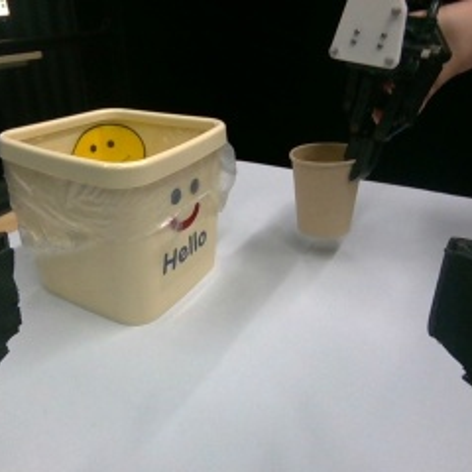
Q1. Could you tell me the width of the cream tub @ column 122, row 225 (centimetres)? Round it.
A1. Approximately 19 centimetres

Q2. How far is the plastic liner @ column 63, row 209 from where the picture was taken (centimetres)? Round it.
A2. Approximately 34 centimetres

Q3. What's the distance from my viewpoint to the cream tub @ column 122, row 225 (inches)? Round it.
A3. Approximately 13 inches

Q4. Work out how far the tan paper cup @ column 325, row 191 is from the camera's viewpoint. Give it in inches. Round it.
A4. Approximately 16 inches

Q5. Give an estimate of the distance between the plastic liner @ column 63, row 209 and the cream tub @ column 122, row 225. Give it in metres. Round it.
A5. Approximately 0.05 metres

